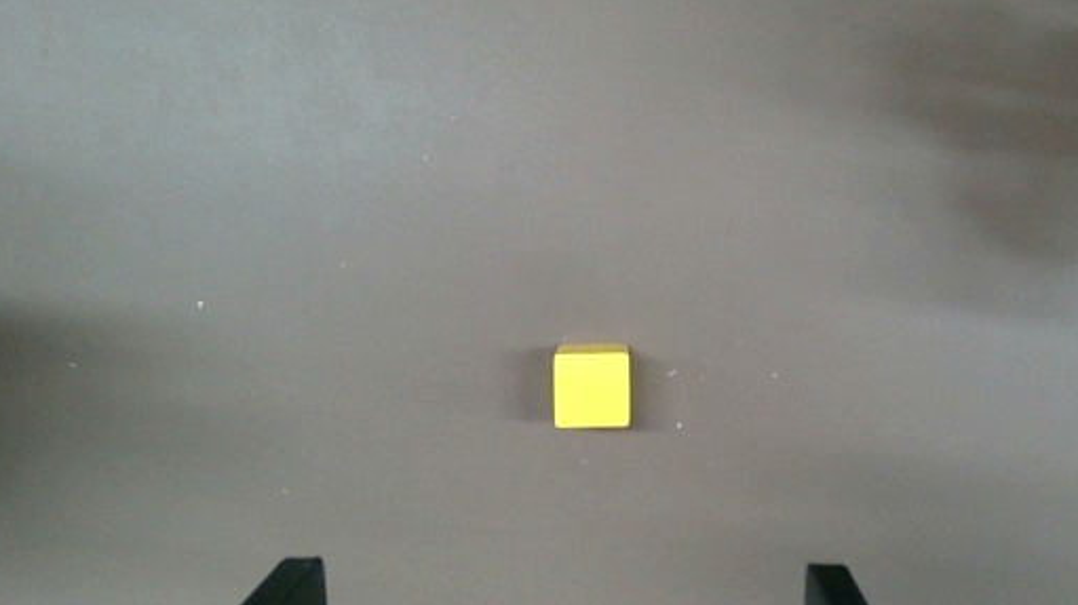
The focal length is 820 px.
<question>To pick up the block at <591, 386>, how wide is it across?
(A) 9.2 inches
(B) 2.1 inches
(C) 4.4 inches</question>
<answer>(B) 2.1 inches</answer>
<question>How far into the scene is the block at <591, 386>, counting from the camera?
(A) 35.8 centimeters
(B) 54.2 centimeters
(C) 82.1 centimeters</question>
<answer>(B) 54.2 centimeters</answer>
